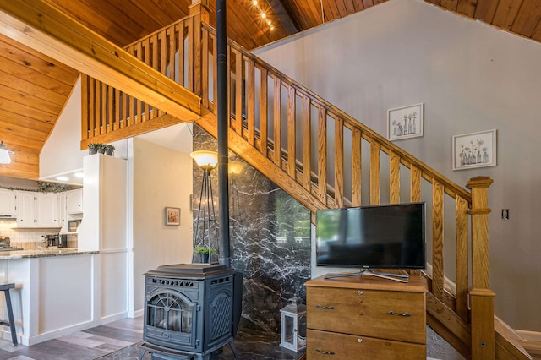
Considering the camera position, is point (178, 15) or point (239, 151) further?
point (178, 15)

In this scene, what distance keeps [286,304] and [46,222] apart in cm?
559

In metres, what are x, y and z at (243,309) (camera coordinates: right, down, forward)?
(-0.28, 1.36, 3.33)

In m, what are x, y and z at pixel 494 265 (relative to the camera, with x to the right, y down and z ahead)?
(2.40, 0.92, 3.40)

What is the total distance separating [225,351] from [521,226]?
3.25 metres

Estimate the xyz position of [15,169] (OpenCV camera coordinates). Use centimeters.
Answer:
(-453, -19, 564)

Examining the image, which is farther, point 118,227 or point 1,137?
point 1,137

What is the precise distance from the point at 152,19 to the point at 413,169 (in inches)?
189

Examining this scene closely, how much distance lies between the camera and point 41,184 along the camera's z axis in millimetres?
6246

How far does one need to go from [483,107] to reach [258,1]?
3462 mm

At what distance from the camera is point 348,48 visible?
4.31 m

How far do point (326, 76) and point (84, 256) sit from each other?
13.0 feet

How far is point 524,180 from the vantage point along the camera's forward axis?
3.32 metres

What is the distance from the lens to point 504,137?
3418 mm

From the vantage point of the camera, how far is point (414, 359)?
2.02 m

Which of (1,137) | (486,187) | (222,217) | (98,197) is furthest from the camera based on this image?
(1,137)

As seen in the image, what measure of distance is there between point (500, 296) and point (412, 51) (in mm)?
2950

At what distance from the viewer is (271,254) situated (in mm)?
3240

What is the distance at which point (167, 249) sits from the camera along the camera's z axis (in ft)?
16.4

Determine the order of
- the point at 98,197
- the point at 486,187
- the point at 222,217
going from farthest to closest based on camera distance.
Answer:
1. the point at 98,197
2. the point at 222,217
3. the point at 486,187

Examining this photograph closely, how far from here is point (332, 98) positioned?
436cm

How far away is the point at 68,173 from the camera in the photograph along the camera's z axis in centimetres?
528
